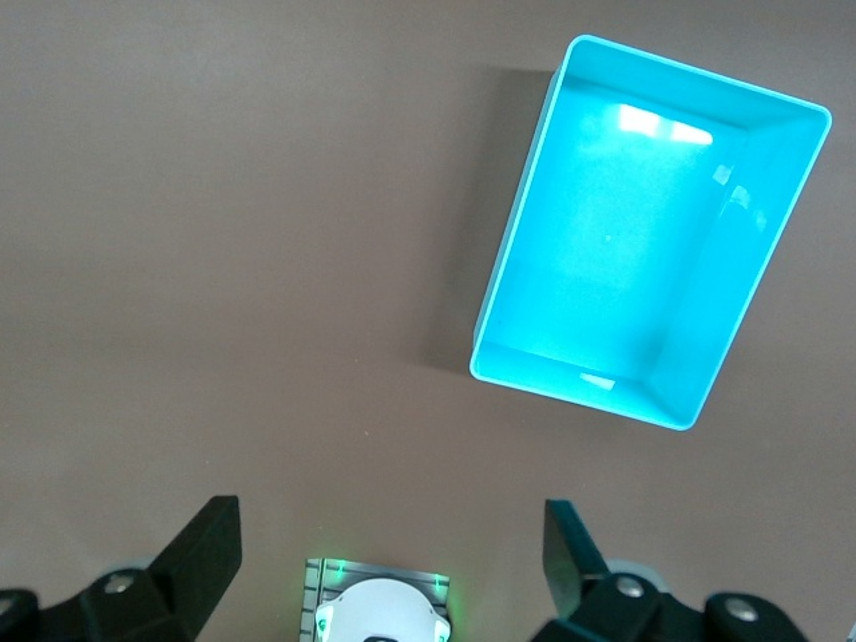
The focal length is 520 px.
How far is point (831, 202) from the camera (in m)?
0.559
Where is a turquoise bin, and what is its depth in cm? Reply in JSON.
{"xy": [666, 170], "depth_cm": 55.1}
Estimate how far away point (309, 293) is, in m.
0.594
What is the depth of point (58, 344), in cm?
61.3
